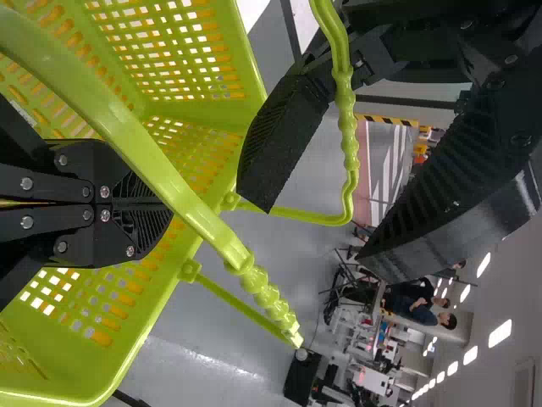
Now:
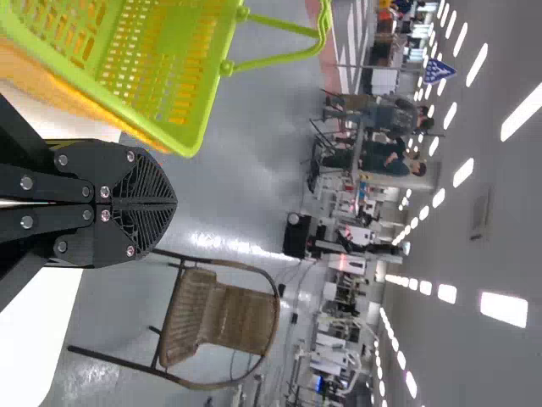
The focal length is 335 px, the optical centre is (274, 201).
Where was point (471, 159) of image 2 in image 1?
[509, 321]
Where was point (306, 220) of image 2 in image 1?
[315, 358]
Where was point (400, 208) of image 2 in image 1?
[425, 354]
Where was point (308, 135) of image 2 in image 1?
[331, 263]
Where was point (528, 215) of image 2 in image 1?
out of view
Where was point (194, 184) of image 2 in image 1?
[194, 307]
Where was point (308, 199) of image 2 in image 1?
[322, 331]
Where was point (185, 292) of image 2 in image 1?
out of view
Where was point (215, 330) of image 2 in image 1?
out of view
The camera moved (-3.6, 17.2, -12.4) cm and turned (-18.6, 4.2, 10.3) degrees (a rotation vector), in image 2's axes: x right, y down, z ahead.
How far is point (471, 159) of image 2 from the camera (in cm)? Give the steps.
Same point in image 1: (509, 321)
Lens distortion: small
Corrected for the turn = (509, 321) rotated by (18.6, -4.2, -10.3) degrees = (473, 168)
Parallax in y = 168 - 159 = 9 px, too small to triangulate
Estimated depth: about 578.7 cm
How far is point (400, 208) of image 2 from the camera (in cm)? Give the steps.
Same point in image 1: (425, 354)
Lens distortion: small
Corrected for the turn = (425, 354) rotated by (18.6, -4.2, -10.3) degrees = (400, 210)
Parallax in y = 210 - 208 = 2 px, too small to triangulate
Estimated depth: about 944.2 cm
